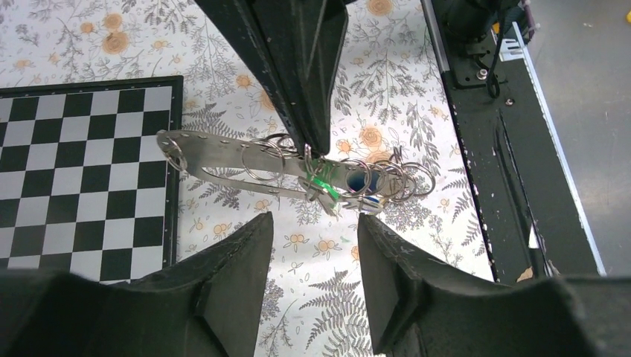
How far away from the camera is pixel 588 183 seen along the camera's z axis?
0.405 meters

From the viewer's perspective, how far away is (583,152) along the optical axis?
0.417 m

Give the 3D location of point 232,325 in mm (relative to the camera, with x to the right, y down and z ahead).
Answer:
(-23, 39, 86)

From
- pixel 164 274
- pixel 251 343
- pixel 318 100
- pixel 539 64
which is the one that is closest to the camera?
pixel 164 274

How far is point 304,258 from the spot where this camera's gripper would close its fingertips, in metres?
0.250

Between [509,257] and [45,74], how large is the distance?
68.0cm

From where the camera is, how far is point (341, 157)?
1.385 feet

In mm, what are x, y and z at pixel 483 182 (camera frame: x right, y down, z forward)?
(214, 1, 409)

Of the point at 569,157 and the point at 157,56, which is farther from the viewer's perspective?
the point at 157,56

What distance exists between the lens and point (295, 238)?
15.50 inches

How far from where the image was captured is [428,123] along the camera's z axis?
17.08 inches

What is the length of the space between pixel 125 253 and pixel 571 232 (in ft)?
1.761

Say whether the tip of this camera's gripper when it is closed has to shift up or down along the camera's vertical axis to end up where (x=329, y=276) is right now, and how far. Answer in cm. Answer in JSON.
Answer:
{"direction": "down", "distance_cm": 9.4}

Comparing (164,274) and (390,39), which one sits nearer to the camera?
(164,274)

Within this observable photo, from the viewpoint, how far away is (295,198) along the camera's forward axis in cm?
40.6

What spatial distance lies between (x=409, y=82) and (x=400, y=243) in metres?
0.396

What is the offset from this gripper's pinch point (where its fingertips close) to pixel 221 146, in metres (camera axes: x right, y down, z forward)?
(-0.045, -0.036, 0.010)

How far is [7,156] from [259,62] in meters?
0.463

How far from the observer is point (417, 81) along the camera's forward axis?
45.2 cm

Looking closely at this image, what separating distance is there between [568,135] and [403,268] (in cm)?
47.3

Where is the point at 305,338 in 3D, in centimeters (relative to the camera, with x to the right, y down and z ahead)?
(-1.3, 17.9, 36.3)

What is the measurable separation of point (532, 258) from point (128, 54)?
0.615m

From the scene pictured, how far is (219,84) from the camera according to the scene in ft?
1.489

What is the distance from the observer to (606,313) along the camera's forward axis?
3.1 centimetres

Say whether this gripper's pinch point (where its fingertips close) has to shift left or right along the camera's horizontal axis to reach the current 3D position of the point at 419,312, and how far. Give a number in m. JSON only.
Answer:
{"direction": "right", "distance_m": 0.022}

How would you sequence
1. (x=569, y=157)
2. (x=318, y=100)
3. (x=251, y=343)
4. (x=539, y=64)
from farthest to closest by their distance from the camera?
(x=539, y=64) > (x=569, y=157) > (x=318, y=100) > (x=251, y=343)
